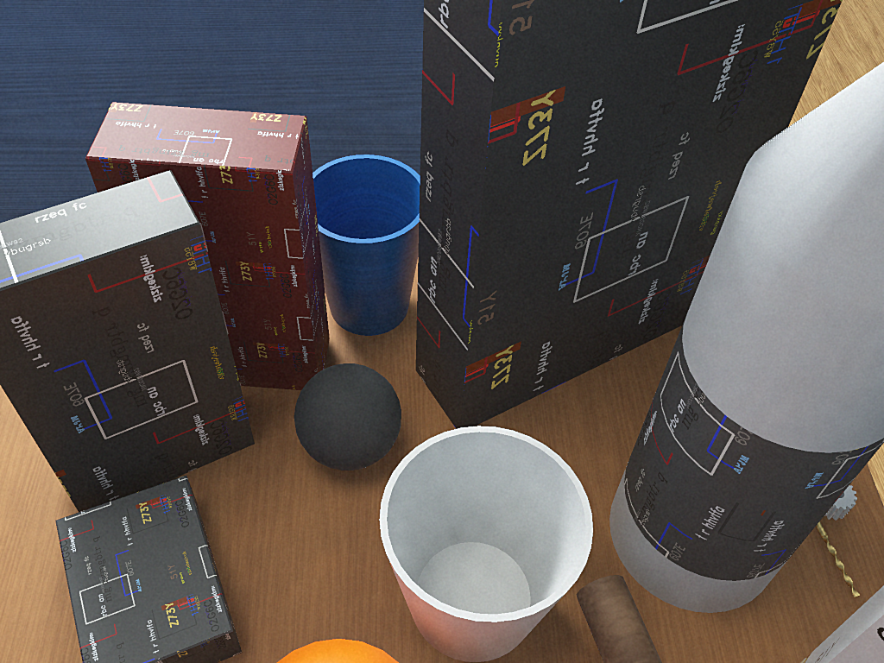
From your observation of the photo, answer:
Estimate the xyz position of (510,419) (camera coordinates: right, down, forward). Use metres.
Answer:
(0.039, 0.050, 0.507)

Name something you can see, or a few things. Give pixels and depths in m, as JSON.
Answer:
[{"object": "box", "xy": [146, 580], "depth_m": 0.409}]

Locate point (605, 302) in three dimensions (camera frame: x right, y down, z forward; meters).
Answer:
(0.089, -0.016, 0.479)

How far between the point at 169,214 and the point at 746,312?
8.86 inches

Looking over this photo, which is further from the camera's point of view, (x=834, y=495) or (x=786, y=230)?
(x=834, y=495)

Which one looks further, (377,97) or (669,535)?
(377,97)

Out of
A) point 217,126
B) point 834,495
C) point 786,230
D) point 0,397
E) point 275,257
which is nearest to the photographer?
point 786,230

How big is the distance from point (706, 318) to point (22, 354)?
26.9 centimetres

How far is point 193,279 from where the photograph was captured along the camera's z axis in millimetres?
377

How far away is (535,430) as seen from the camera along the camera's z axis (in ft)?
1.650

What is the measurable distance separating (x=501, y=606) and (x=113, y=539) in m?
0.190

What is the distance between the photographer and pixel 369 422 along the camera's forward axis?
44.6cm

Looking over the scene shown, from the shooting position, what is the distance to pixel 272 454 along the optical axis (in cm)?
48.7

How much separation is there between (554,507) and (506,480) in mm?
27

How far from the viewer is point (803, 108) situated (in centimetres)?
211.1

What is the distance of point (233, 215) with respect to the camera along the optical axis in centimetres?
40.5

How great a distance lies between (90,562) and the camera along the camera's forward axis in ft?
1.357

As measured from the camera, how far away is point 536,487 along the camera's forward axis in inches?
16.04
